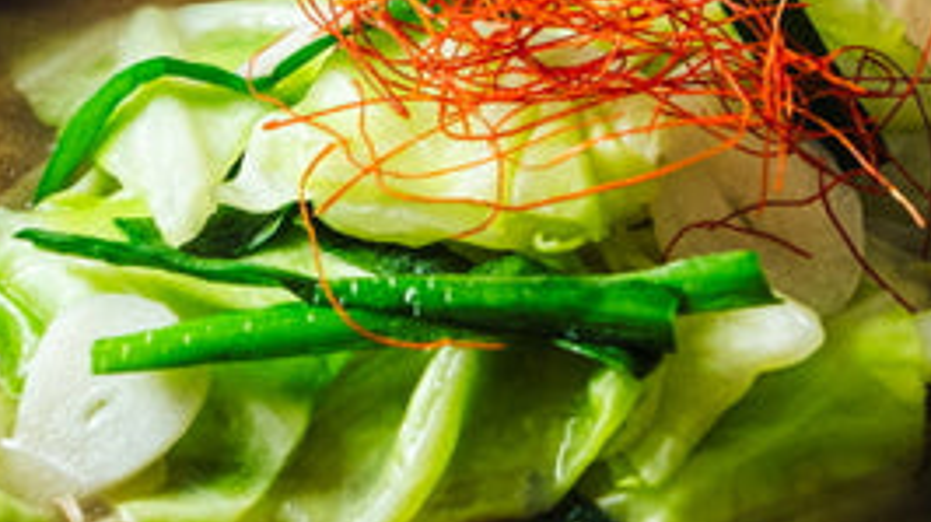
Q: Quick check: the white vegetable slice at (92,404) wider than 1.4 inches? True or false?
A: False
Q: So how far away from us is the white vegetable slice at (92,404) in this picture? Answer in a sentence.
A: The camera is 14.1 inches from the white vegetable slice at (92,404).
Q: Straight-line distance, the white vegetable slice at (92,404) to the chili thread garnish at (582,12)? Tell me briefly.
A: approx 2.7 inches
